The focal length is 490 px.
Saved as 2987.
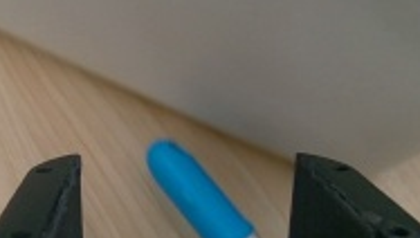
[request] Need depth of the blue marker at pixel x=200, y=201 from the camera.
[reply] about 17.0cm
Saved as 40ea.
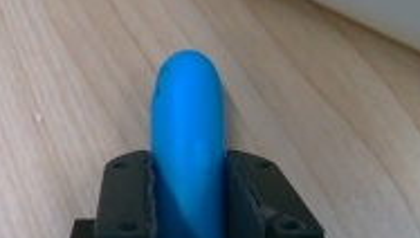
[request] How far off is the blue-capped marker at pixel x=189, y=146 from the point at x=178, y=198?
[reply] about 1.0cm
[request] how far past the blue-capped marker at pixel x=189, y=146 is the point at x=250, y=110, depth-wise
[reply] about 3.0cm
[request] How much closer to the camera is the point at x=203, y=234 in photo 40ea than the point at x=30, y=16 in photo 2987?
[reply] 7.8cm
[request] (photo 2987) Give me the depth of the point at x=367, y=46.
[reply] about 11.4cm
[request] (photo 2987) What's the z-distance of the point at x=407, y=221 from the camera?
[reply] about 7.9cm
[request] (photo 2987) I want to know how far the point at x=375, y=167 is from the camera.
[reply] about 17.2cm
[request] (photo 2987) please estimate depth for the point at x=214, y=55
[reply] about 14.2cm
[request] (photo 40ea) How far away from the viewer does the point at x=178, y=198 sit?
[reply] about 8.9cm
